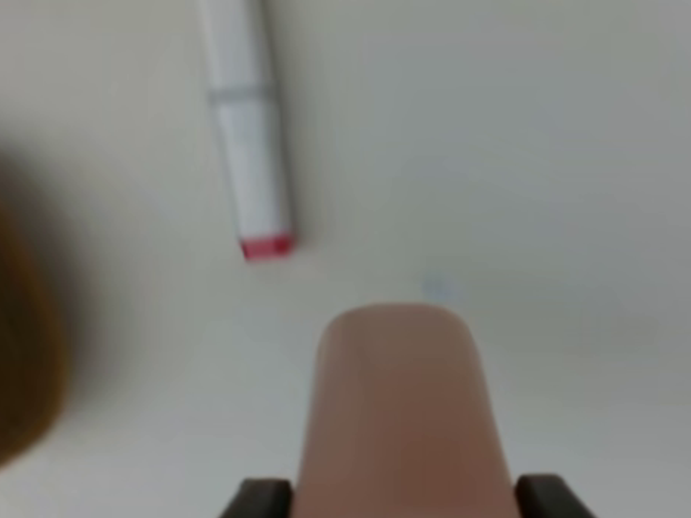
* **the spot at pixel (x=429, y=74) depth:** 22 cm
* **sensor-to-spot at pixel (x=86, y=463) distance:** 24 cm
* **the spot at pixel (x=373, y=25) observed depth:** 22 cm
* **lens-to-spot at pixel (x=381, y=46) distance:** 22 cm
